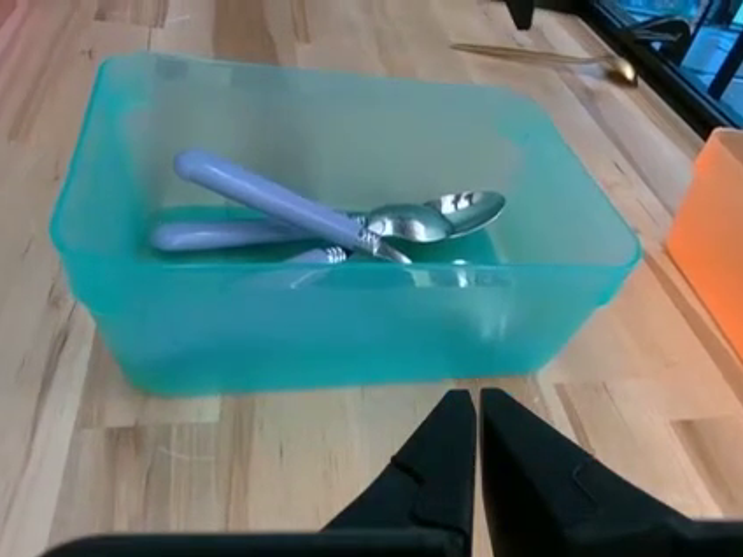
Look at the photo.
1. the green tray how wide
7.0 inches.
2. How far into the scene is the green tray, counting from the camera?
7.3 inches.
